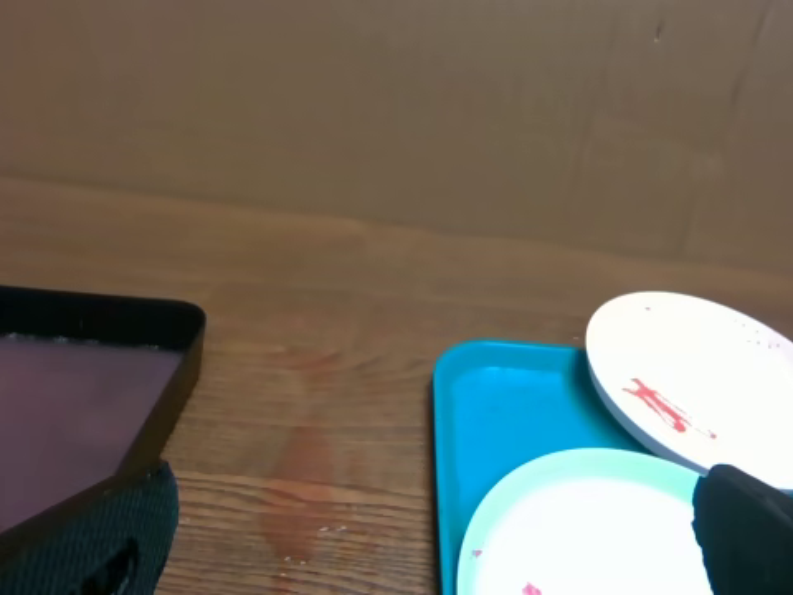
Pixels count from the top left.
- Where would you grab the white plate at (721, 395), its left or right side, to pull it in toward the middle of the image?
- Left.
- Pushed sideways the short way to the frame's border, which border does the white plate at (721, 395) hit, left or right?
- Right.
